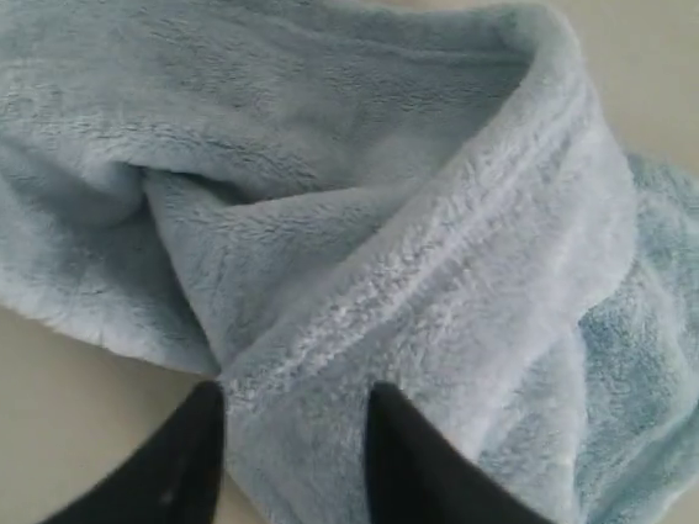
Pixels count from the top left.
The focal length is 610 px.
[request] so is the towel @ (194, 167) left of the tool tip or what
Return JSON.
[reply] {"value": true}
[request] Give me the range from the camera to the towel. Report lengths in centimeters. Return JSON.
[reply] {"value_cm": 22.8}
